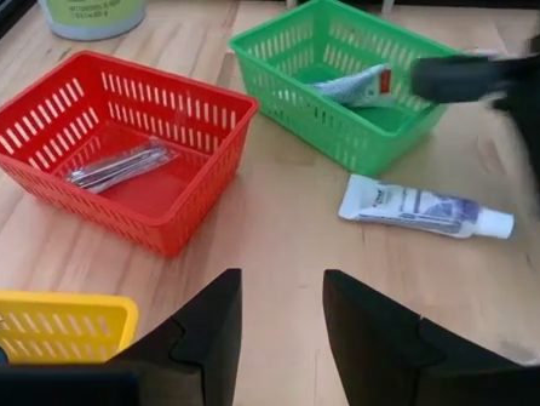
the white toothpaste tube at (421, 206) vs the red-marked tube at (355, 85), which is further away The red-marked tube, by depth.
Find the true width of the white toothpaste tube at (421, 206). Maybe 2.4 centimeters.
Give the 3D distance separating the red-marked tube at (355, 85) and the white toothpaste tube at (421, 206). It's about 11.8 centimeters.
